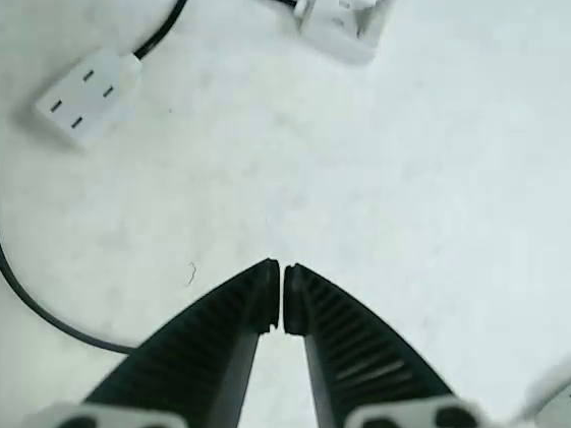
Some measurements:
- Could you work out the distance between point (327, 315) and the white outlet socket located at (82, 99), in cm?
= 20.5
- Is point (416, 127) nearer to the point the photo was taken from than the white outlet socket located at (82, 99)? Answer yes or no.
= no
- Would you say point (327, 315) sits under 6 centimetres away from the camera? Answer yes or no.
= no
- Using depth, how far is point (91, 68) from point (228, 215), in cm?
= 10.9
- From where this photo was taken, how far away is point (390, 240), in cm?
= 29.1
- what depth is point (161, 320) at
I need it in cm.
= 25.1
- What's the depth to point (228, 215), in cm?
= 26.6
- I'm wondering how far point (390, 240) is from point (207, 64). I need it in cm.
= 15.4
